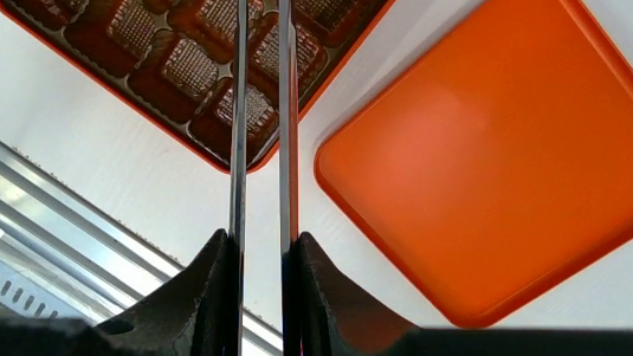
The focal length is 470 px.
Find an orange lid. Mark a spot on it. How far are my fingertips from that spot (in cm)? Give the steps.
Where the fingertips would meet: pixel (264, 241), depth ~ 14.9 cm
Orange lid: pixel (492, 173), depth ~ 30.5 cm
Ahead = object depth - fingertip depth = 30.5 - 14.9 = 15.6 cm
Right of the fingertips ~ 14.8 cm
Down from the fingertips ~ -2.6 cm
Straight-line distance = sqrt(ahead**2 + right**2 + down**2) = sqrt(15.6**2 + 14.8**2 + (-2.6)**2) = 21.7 cm
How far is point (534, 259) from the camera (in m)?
0.325
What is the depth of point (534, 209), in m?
0.312
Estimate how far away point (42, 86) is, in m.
0.320
